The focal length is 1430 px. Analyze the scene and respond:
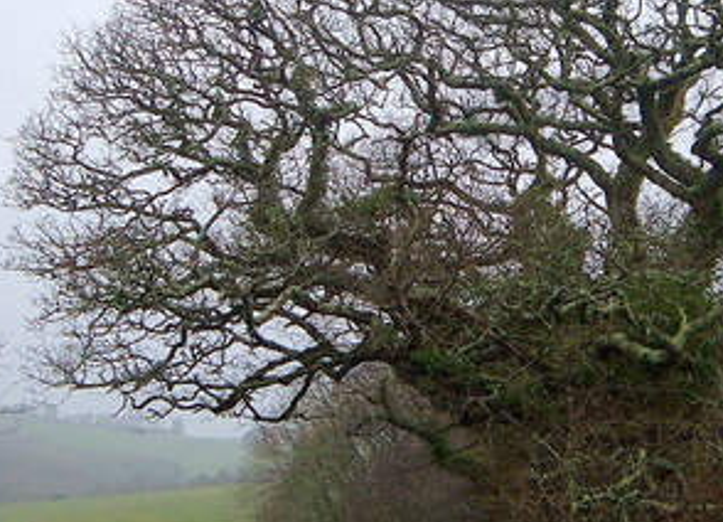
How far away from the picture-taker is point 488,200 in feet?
75.1

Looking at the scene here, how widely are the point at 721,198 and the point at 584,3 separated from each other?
3708 mm

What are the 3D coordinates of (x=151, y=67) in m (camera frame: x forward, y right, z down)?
(21.92, -3.20, -2.95)

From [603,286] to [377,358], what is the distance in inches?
141

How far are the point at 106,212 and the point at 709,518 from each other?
11045 millimetres

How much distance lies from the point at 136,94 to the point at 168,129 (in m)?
0.74

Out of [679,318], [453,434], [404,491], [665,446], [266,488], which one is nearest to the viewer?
[665,446]

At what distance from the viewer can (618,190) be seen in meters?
23.3

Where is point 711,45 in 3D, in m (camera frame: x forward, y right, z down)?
(21.24, 5.25, -3.22)

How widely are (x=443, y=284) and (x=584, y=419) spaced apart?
340cm

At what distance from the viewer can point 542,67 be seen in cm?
2211

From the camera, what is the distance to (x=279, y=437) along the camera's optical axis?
192 ft

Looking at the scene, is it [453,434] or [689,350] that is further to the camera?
[453,434]

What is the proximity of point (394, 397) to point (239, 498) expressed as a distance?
40.7 m

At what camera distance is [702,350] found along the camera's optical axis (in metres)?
19.8

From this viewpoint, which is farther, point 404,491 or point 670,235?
point 404,491

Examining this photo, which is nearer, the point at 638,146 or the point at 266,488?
the point at 638,146

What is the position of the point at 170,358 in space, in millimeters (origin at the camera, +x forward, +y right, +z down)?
(20982, -2781, 1420)

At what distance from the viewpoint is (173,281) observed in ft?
67.3

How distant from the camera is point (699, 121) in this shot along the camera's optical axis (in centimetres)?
2332

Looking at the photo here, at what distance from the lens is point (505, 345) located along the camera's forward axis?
20564mm

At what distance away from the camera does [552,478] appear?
17.0 metres

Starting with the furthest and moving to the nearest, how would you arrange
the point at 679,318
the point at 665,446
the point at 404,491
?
the point at 404,491 > the point at 679,318 > the point at 665,446
